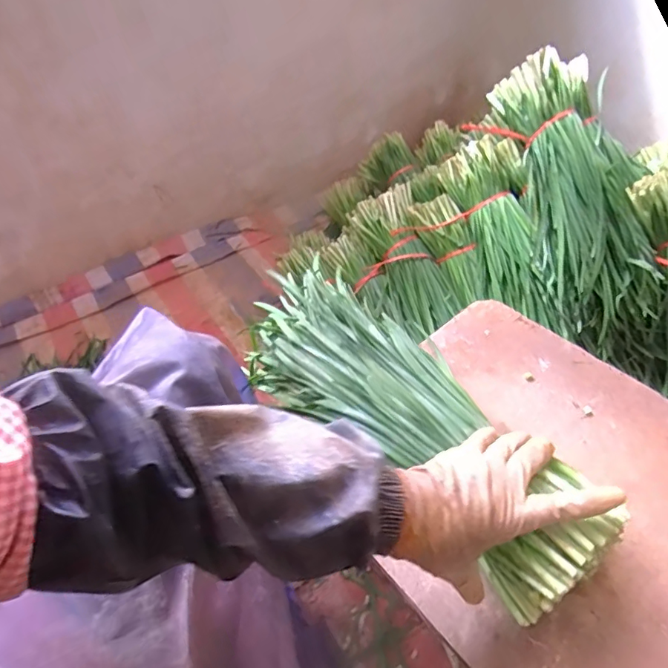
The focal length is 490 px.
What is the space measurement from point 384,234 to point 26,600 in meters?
0.831

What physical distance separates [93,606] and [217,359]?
215 millimetres

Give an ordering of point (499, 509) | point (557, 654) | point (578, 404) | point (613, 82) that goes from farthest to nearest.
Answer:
point (613, 82) → point (578, 404) → point (557, 654) → point (499, 509)

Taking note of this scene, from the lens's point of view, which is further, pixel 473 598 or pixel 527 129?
pixel 527 129

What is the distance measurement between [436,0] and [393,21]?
1.242ft

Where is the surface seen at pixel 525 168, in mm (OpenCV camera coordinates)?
(349, -301, 889)

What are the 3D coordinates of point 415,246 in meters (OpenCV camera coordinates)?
(0.163, -0.175, 0.982)

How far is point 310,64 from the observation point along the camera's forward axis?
4.796 feet

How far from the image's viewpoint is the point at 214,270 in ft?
4.376

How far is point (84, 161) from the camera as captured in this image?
1231 millimetres

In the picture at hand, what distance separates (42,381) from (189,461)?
89 mm

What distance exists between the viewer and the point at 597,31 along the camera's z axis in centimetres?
131.4

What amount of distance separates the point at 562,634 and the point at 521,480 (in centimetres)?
14.6

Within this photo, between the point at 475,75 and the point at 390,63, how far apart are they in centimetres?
32.2

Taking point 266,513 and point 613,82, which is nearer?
point 266,513

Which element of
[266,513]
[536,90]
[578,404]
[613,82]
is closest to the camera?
[266,513]

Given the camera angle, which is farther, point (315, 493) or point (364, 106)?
point (364, 106)

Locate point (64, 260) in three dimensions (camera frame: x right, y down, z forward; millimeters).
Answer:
(-731, -198, 1326)

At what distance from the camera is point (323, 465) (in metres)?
0.313

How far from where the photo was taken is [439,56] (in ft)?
4.963

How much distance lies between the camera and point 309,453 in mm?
319

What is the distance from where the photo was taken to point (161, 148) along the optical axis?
1319 mm

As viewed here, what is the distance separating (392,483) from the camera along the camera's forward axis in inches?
13.39
